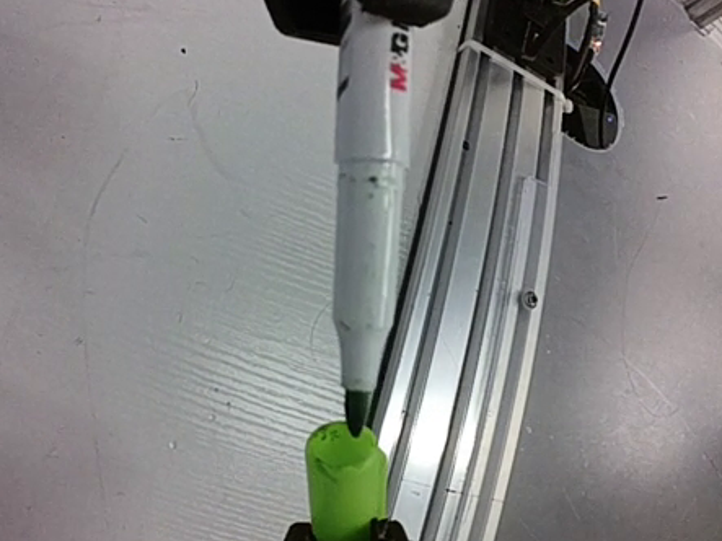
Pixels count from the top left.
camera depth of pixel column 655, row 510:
14 in
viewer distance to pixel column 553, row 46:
16 in
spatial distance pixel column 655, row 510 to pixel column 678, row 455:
2 in
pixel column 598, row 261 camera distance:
15 in
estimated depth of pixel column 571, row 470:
13 in
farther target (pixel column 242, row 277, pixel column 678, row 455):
pixel column 678, row 455
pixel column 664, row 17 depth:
21 in
